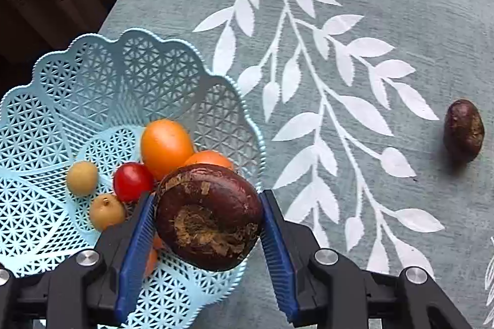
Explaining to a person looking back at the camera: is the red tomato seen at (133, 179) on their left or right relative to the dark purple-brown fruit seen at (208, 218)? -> right
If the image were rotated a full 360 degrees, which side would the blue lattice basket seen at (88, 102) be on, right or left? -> left
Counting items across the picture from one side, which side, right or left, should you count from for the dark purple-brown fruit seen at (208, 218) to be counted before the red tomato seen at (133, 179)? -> right
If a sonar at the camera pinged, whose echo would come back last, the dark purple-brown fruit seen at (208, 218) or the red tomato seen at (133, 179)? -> the red tomato
